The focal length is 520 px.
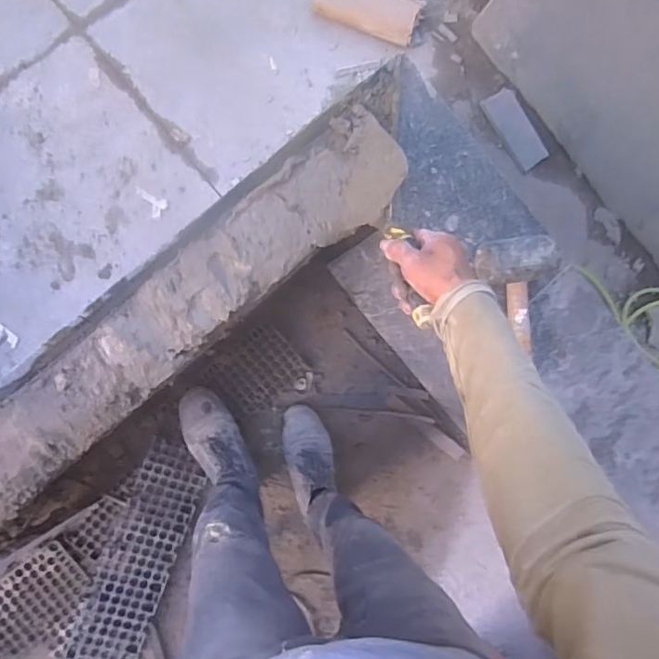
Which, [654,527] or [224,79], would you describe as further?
[224,79]

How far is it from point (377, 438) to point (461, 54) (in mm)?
975

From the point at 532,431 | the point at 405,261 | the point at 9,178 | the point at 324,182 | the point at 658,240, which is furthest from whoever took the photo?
the point at 658,240

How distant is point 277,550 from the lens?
1.37 meters

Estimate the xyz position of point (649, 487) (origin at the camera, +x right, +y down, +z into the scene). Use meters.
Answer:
(0.491, 0.241, 0.813)

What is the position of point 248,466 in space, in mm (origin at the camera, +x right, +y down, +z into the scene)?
(-185, 314, 1208)

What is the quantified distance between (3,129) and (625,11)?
1.22m

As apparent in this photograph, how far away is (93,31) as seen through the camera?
1087 mm

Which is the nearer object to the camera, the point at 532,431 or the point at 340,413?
the point at 532,431

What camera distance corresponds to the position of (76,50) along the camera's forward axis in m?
1.08

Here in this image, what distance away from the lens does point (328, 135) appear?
2.408 ft

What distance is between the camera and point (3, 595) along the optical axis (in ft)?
4.13

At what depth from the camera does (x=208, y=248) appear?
0.71 meters

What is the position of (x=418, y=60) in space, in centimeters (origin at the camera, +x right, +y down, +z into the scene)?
(20.7, -62.7, 118.2)

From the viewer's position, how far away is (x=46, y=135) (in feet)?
3.55

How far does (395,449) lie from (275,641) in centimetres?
83.0

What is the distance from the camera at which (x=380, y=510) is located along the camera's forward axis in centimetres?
143.1

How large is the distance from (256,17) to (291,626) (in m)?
1.18

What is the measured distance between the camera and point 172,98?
110.7cm

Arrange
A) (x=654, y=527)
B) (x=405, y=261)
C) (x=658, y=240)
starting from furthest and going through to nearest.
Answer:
(x=658, y=240) → (x=654, y=527) → (x=405, y=261)

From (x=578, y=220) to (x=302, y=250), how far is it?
0.83 metres

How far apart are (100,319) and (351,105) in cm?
46.3

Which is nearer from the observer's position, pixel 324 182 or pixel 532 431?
pixel 532 431
